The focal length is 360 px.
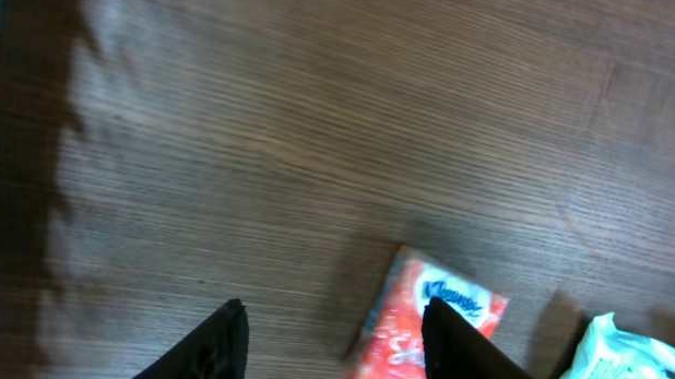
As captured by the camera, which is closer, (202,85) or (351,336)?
(202,85)

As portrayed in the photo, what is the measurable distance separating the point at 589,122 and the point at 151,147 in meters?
0.221

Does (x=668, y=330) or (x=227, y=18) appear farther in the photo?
(x=668, y=330)

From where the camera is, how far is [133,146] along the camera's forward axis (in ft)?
0.507

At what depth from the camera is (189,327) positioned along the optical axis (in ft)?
0.552

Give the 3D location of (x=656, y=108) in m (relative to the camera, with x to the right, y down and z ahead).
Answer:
(0.177, -0.045, 0.194)

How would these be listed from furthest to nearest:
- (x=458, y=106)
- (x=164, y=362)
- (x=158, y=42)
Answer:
(x=458, y=106)
(x=158, y=42)
(x=164, y=362)

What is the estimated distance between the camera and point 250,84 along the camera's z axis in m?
0.159

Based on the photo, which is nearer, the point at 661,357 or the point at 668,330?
the point at 661,357

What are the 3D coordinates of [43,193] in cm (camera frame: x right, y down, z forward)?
(-12.7, 0.2, 15.1)

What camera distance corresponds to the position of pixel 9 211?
14.9 cm

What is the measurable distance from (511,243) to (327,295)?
0.338 ft

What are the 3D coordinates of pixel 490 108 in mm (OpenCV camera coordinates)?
(78, -41, 179)

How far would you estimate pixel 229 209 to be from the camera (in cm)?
16.4

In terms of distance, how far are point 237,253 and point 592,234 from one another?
194 millimetres

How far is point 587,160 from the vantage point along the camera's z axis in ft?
0.628

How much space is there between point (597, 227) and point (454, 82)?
11.9 cm

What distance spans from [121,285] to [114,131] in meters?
0.070

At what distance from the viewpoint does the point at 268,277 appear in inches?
6.75

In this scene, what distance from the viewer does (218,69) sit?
15.6cm

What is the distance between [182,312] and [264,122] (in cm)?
9.8

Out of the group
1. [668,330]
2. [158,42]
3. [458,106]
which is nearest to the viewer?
[158,42]

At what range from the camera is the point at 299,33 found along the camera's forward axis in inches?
6.30
